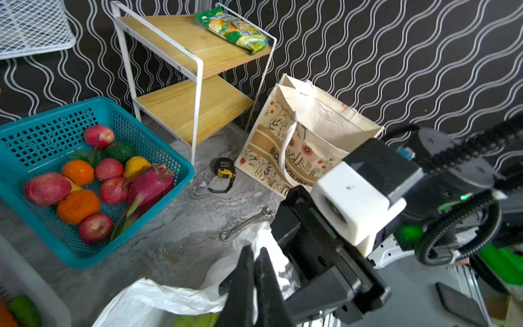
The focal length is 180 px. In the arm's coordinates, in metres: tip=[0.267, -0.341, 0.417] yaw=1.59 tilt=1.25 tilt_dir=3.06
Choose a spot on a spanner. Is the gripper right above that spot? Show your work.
Spanner: pixel (226, 234)
Where the gripper would land: (196, 321)
Gap right in the image: about 0.043 m
Gap up in the image: about 0.166 m
Image right, in the arm's axes = (cos(yaw), sin(yaw)) = (cos(1.59), sin(1.59)) = (-0.019, 1.000)
Image up, in the arm's axes = (-sin(yaw), cos(yaw)) = (-1.000, -0.019)
Move = gap right * image right + gap up * image up = 0.043 * (-0.019, 1.000) + 0.166 * (-1.000, -0.019) = (-0.167, 0.040) m
Goal = tip + move = (0.267, -0.341) + (-0.167, 0.040) = (0.100, -0.301) m
Distance to move = sqrt((-0.167)^2 + 0.040^2) = 0.172 m
Lined up (within 0.02 m)? 0.172 >= 0.02, so no
